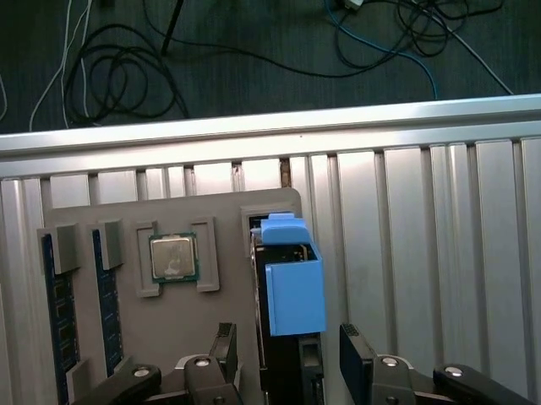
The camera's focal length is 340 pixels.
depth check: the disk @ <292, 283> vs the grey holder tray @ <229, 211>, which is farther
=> grey holder tray
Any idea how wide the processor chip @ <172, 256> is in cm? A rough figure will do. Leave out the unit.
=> 4
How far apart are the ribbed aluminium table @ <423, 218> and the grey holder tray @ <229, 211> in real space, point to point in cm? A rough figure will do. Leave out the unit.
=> 16
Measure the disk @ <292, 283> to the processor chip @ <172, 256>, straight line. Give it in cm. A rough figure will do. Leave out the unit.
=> 16
